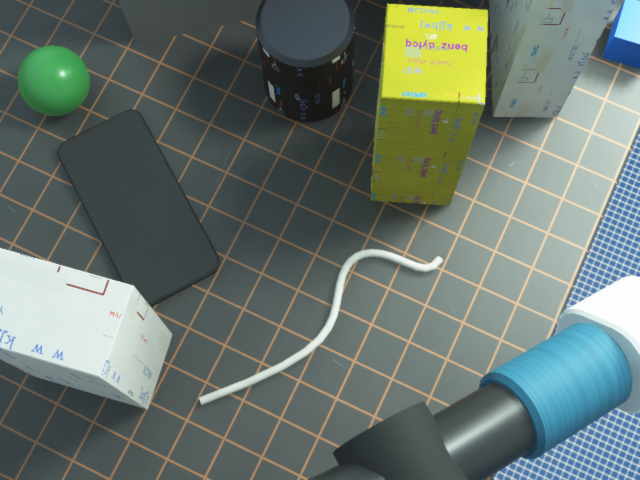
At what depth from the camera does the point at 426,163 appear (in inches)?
28.84

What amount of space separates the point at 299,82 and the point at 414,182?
0.380 ft

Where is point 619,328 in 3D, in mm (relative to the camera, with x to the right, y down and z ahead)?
(167, 49, 563)

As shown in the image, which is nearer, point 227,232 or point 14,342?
point 14,342

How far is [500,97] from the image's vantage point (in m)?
0.804

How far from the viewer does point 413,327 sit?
31.19 inches

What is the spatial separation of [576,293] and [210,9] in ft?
2.992

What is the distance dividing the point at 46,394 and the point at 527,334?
1.234 ft

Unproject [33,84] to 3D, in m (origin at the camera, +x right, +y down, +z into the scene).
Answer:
(-0.226, -0.123, 0.799)

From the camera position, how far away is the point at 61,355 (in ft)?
2.055

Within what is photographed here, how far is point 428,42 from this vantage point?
639 mm

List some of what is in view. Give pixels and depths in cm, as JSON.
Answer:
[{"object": "ball", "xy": [53, 80], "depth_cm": 79.8}]

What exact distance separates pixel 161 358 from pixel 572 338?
33.9cm

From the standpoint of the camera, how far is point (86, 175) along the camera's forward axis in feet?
2.700

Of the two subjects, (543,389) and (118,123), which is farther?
(118,123)

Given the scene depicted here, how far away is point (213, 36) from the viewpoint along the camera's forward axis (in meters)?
0.866

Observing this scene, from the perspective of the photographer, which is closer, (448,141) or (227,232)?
(448,141)

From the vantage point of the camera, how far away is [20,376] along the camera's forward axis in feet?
2.578
